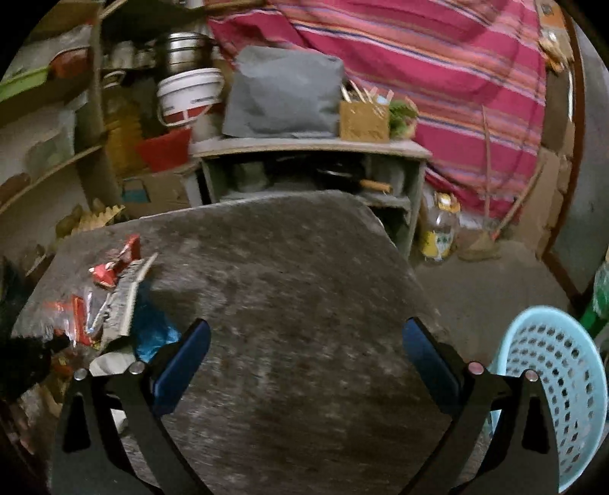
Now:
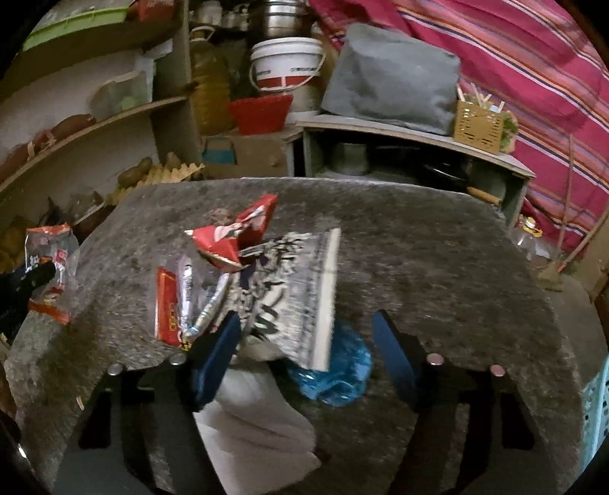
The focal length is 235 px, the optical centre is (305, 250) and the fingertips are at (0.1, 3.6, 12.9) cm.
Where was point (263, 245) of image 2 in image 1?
[122, 270]
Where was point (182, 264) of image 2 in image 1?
[86, 291]
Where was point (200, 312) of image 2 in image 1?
[95, 318]
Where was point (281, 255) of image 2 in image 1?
[122, 276]
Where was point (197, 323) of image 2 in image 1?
[93, 325]
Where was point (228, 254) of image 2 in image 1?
[108, 280]
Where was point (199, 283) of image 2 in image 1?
[95, 302]
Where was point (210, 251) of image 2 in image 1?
[101, 280]
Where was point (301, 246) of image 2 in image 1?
[133, 268]
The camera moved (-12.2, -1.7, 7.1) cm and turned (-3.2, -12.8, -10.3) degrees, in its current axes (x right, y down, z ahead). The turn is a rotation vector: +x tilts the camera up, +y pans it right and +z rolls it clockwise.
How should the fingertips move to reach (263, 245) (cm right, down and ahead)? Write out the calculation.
Same point in image 1: (122, 270)
Lens distortion: too large to triangulate
Estimated depth ≈ 16.6 cm
Right of the camera = (x - centre x) × depth / focal length = (263 - 305) × 16.6 / 235 = -3.0 cm
Down from the camera = (y - centre y) × depth / focal length = (245 - 250) × 16.6 / 235 = -0.4 cm
Offset = (right, down, depth) - fingertips = (-3.0, -0.4, 16.6) - (0.1, 3.6, 12.9) = (-3.1, -4.0, 3.7) cm
Between the fingers? no
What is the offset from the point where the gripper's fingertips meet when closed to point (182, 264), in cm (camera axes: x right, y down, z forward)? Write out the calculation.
Same point in image 1: (86, 291)
Lens distortion: large, but it mostly cancels out here
Without the rotation = (86, 291) rotated by (3.2, 12.8, 10.3) degrees = (167, 243)
Shift in y = 243 - 264 = -21 px
Pixels from centre = 243 - 250 = -7 px
Depth = (focal length × move down - pixels from centre × move ahead) / shift = (235 × (-1.7) - (-7) × 7.1) / (-21) = (-399.5 - (-49.7)) / (-21) = -349.8 / (-21) = 16.7 cm
Right of the camera ≈ -9.7 cm
Down from the camera ≈ 1.1 cm
Offset = (right, down, depth) - fingertips = (-9.7, 1.1, 16.7) - (0.1, 3.6, 12.9) = (-9.8, -2.5, 3.8) cm
Between the fingers? no
